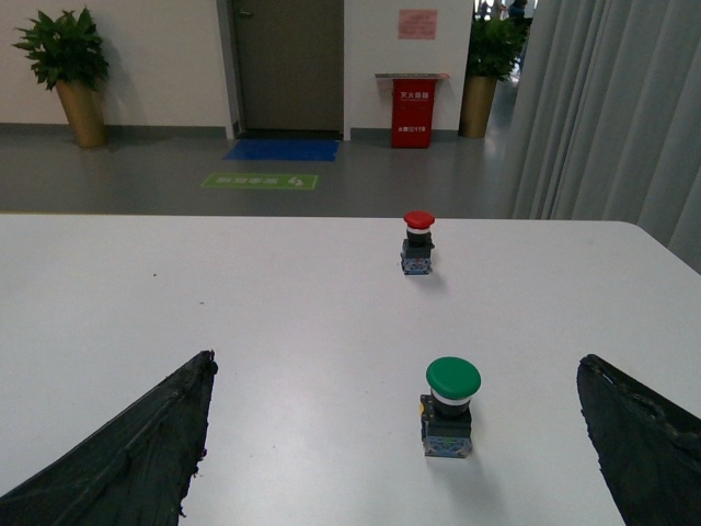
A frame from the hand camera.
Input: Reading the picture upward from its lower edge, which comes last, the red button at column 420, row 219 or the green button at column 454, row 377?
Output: the red button
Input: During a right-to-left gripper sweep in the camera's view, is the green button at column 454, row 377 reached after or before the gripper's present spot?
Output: before
